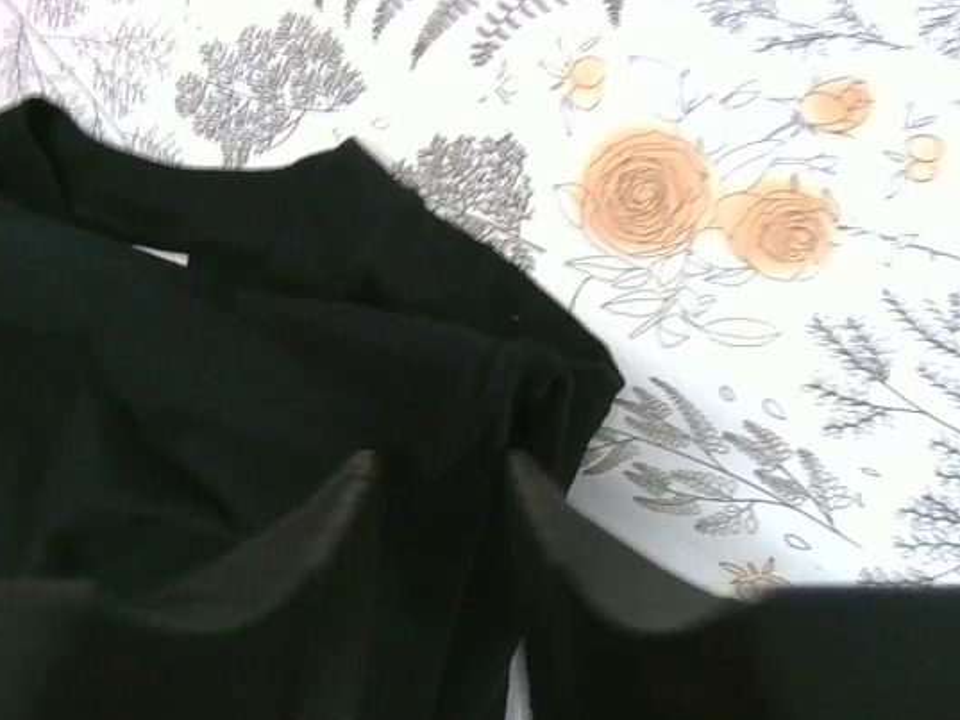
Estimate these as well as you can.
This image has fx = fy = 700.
Moving straight along its axis, the tool tip reaches the level of the black cloth at (102, 413) after 6.3 cm.
The left/right displacement of the black cloth at (102, 413) relative to the tool tip is 11.7 cm to the left.
